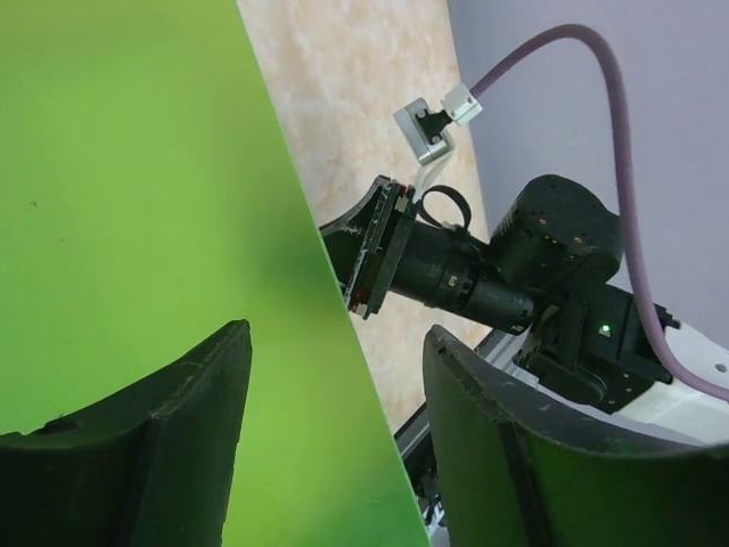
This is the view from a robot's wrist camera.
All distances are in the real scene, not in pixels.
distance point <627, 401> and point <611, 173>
Estimated: 0.443 metres.
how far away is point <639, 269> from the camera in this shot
That's 0.314 metres.
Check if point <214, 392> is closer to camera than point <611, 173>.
yes
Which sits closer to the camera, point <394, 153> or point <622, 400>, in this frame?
point <622, 400>
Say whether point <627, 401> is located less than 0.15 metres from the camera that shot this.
no
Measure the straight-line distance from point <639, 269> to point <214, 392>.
~0.293 metres
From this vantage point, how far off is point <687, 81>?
It's 0.608 metres away.
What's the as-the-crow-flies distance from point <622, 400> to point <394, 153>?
~0.336 metres
